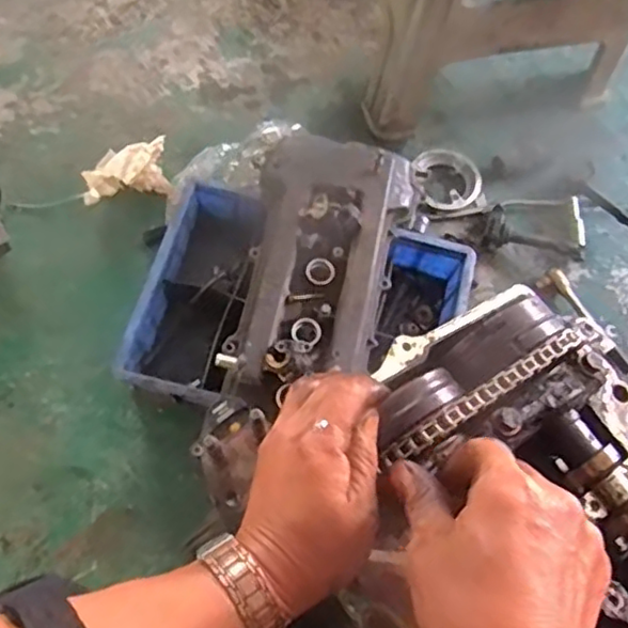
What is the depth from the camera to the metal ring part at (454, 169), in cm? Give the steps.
Edges: (412, 180), (482, 180)
Actual size parallel to the image plane: about 11.6 cm
Apparent size = 482 - 412 = 70 px
Focal length: about 670 px
Distance = focal length * actual size / apparent size = 670 * 11.6 / 70 = 111.0 cm
